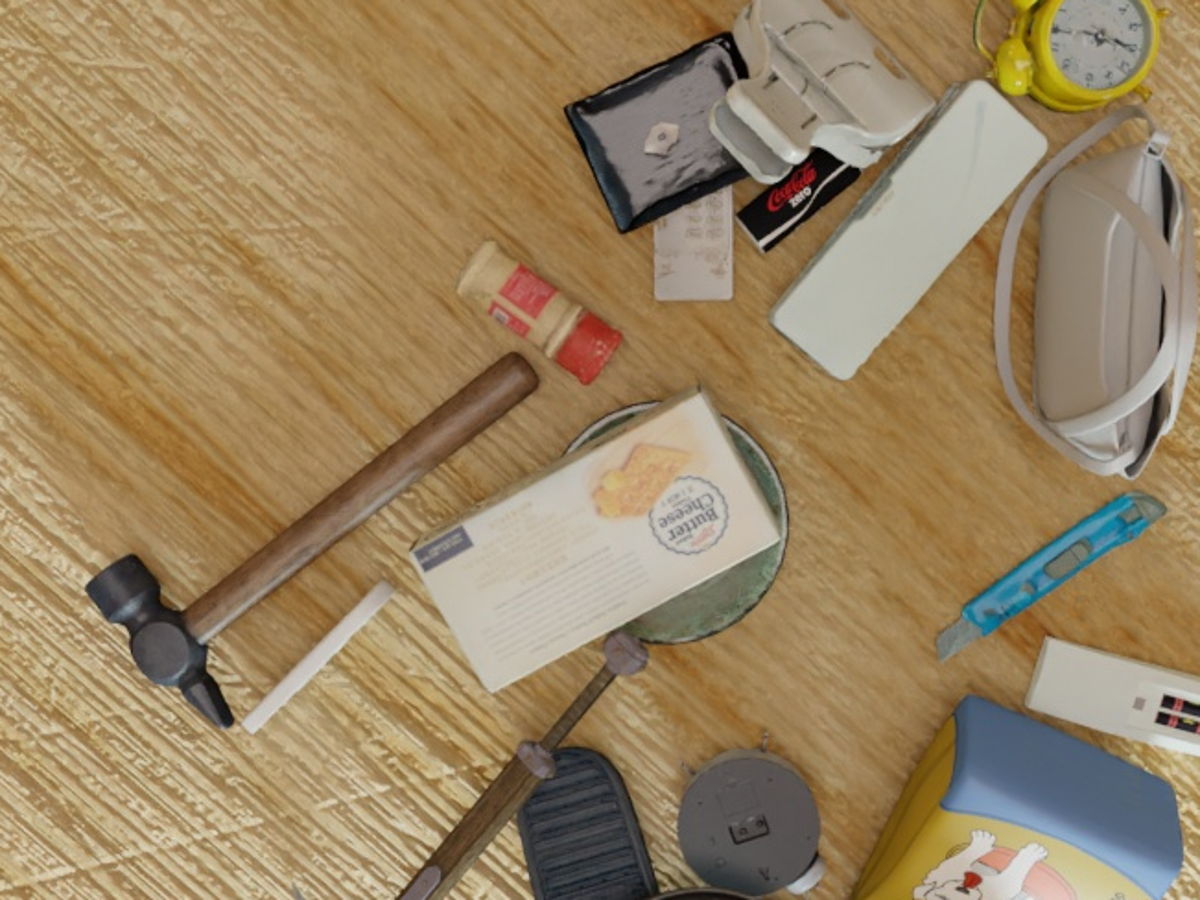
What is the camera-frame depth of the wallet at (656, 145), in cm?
105.0
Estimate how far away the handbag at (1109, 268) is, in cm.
97.7
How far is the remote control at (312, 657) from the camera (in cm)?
111.0
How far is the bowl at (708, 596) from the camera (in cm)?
109.5
